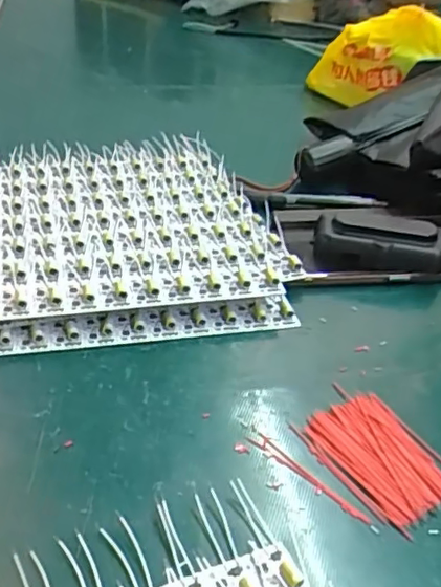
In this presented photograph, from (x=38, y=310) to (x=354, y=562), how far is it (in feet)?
0.832

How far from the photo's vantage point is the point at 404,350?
0.449 metres

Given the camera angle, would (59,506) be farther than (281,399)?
No

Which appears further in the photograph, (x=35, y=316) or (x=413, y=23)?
(x=413, y=23)

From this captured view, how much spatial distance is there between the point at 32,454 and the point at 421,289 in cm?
32.7

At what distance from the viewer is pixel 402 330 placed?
46.9 centimetres

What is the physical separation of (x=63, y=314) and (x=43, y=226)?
108 millimetres

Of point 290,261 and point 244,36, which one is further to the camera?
point 244,36

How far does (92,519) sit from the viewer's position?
1.036ft

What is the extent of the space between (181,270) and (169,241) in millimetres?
40

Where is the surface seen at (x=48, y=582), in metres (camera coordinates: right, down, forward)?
(-0.080, 0.134, 0.285)

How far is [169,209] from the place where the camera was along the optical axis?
54.2 cm

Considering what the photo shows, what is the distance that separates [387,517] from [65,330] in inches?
9.26

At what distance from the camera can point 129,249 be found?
1.599 feet

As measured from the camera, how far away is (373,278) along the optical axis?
0.508m

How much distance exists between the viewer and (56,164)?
1.944ft

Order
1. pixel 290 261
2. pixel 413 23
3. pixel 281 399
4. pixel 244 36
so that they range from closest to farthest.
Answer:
pixel 281 399 → pixel 290 261 → pixel 413 23 → pixel 244 36

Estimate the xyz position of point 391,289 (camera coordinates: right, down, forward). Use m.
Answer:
(0.136, -0.003, 0.509)

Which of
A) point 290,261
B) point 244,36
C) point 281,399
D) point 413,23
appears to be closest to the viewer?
point 281,399

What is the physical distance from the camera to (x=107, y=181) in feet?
1.884

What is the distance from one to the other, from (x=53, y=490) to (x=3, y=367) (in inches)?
4.37

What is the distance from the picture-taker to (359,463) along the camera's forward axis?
1.178ft

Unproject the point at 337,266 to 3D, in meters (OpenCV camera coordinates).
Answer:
(0.093, -0.021, 0.508)
